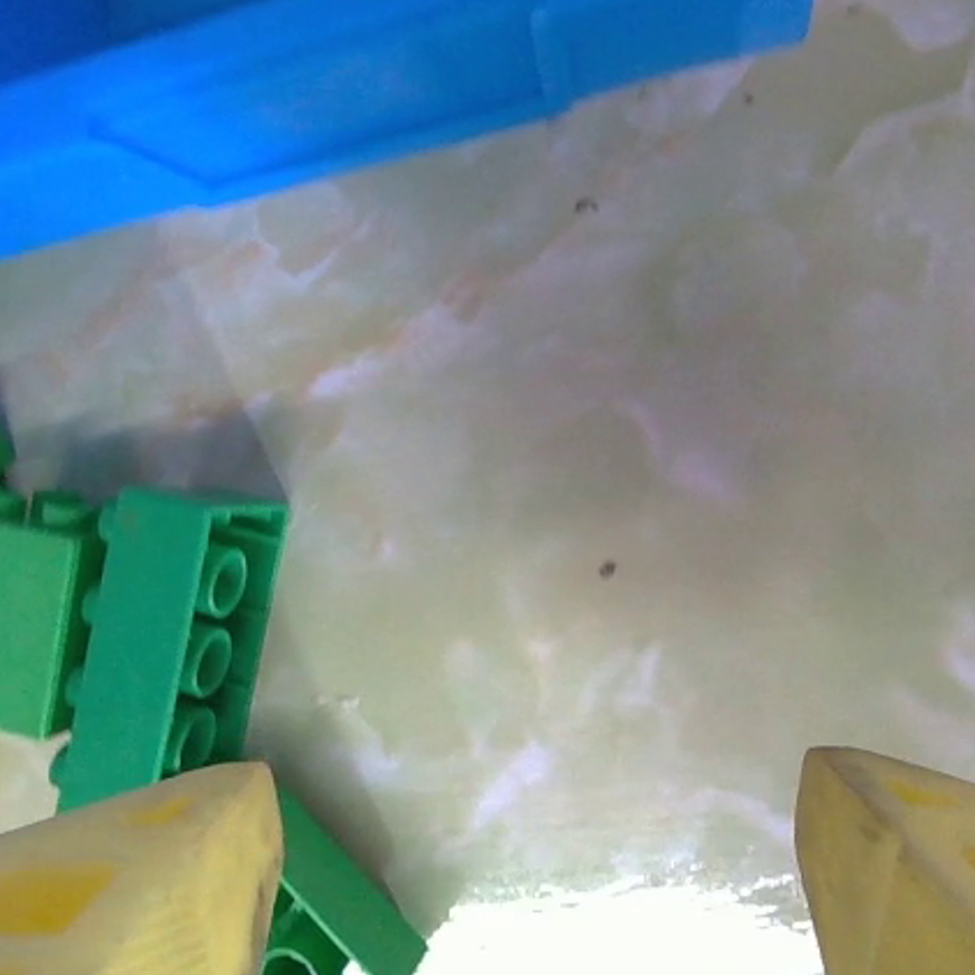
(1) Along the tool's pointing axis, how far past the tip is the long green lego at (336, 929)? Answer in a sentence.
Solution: Looking down the gripper's axis, the fingertips are behind the long green lego at (336, 929) by 4.1 centimetres.
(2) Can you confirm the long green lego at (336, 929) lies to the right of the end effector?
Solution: no
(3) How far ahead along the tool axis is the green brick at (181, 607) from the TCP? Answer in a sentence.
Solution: For the fingertips to be even with the green brick at (181, 607), the arm must advance 6.5 centimetres.
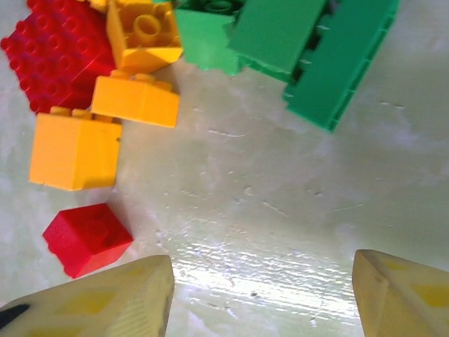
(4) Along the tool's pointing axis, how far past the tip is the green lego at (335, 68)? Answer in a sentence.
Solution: Looking down the gripper's axis, the fingertips are behind the green lego at (335, 68) by 5.6 centimetres.
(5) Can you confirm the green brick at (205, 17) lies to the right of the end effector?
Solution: no
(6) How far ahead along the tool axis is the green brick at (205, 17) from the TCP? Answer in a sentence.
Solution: For the fingertips to be even with the green brick at (205, 17), the arm must advance 8.5 centimetres.
